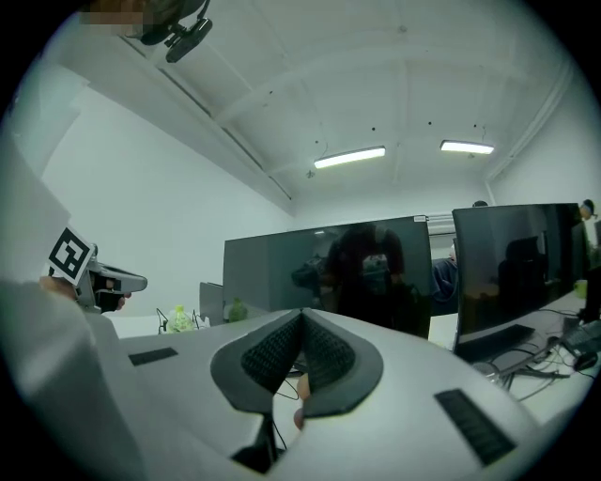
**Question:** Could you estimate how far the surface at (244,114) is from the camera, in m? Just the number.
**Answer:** 1.821

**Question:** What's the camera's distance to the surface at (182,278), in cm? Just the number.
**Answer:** 120.6

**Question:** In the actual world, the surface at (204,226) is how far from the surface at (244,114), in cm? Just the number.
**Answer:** 199.1

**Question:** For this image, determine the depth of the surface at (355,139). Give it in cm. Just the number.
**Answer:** 226.2

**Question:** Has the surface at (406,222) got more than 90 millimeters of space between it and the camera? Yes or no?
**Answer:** Yes.

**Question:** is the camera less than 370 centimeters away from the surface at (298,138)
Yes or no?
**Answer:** Yes.

